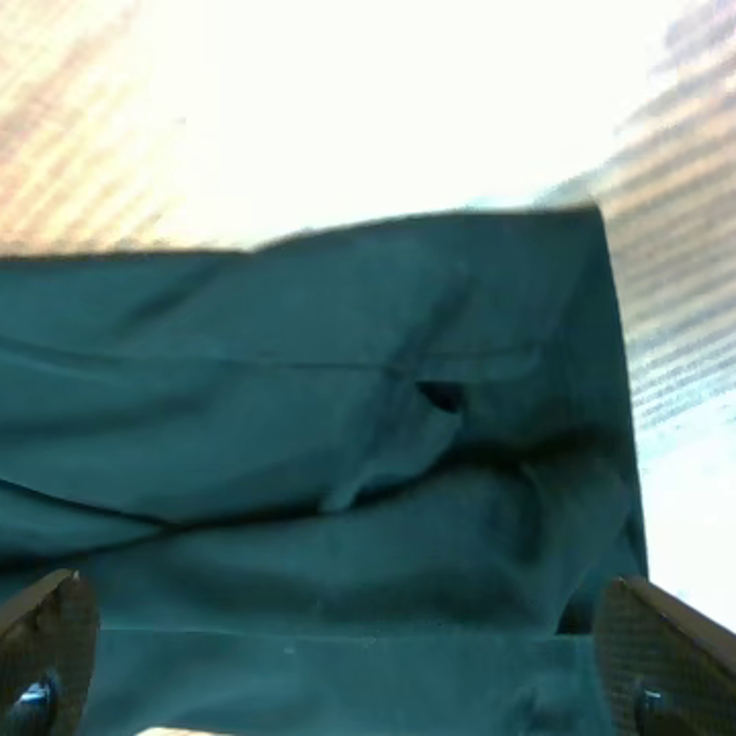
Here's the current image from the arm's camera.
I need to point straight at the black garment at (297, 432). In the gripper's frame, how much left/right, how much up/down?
1.9 centimetres left, then 6.4 centimetres down
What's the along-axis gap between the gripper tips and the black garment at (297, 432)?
Approx. 15.9 centimetres
